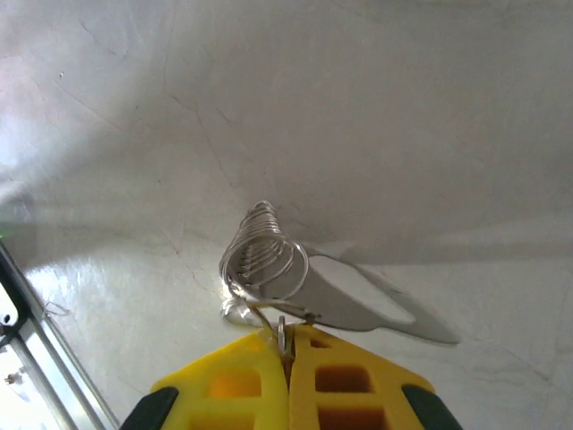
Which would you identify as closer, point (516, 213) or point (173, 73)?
point (516, 213)

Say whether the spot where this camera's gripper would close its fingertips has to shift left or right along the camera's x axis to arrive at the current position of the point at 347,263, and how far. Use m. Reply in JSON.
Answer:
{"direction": "right", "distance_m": 0.039}

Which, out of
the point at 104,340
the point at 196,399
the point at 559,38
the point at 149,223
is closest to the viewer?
the point at 196,399

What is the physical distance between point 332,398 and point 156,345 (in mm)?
250

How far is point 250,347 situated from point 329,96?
6.77 inches

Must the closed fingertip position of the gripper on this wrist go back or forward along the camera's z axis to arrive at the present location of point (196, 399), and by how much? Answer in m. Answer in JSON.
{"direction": "back", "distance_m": 0.032}

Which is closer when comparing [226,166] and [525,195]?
[525,195]

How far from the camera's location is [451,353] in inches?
7.74

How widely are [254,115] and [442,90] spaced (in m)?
0.114

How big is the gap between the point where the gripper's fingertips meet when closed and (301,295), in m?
0.134

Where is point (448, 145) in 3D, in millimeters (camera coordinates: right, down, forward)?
(91, -39, 191)

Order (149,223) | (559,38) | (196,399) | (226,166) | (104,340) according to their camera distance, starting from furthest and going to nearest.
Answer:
(104,340) > (149,223) > (226,166) > (559,38) > (196,399)

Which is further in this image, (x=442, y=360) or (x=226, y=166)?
(x=226, y=166)

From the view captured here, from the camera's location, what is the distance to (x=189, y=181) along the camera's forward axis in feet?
0.832

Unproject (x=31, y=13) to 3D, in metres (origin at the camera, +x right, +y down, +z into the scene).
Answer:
(-0.218, -0.176, 0.304)

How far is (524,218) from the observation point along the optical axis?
0.591 feet

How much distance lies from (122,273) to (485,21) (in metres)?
0.295

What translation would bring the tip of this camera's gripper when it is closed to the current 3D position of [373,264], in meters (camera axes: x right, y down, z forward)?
(0.053, -0.006, 0.117)

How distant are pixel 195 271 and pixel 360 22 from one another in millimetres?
195

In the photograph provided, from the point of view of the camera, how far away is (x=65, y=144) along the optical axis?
0.298 meters

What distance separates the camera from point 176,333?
0.266m

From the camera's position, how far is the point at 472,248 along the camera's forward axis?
0.623ft

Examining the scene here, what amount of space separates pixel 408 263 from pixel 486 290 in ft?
0.138

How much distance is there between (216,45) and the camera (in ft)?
0.785

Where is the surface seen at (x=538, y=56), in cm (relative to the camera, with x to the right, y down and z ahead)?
(12.8, -7.9, 17.4)

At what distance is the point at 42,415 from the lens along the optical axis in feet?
1.080

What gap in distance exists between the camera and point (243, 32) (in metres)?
0.231
